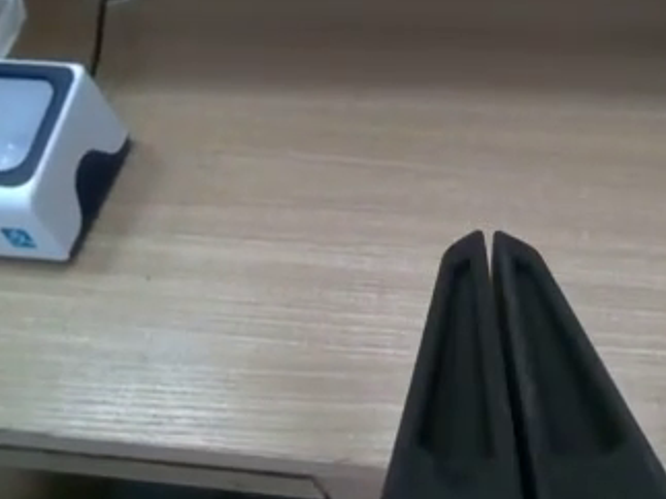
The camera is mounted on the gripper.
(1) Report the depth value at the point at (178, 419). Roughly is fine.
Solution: about 389 mm
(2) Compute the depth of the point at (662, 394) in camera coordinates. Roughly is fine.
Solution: about 354 mm
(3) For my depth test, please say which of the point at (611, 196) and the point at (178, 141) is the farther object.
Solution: the point at (178, 141)
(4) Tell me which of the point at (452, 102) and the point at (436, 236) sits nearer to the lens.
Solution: the point at (436, 236)
